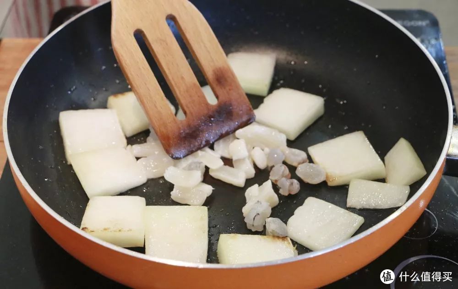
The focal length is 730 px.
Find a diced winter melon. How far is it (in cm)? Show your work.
Position in the image: (253, 248)
Edges: (217, 248), (294, 248)
Size in the image = 294 - 217 = 77 px
Real size ≈ 3.9 cm
Depth = focal length · real size / size in the image = 730 · 3.9 / 77 = 37.0 cm
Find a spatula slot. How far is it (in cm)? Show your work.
Position in the image: (187, 51)
Edges: (167, 15), (215, 104)
Size in the image = √((215 - 167)² + (104 - 15)²) = 101 px
Real size ≈ 6.9 cm
Depth = focal length · real size / size in the image = 730 · 6.9 / 101 = 49.9 cm
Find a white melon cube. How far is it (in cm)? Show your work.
Position in the image: (347, 159)
Edges: (309, 152), (384, 166)
Size in the image = √((384 - 309)² + (166 - 152)²) = 76 px
Real size ≈ 4.5 cm
Depth = focal length · real size / size in the image = 730 · 4.5 / 76 = 43.2 cm
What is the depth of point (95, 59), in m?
0.475
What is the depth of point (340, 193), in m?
0.417
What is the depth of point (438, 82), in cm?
41.6
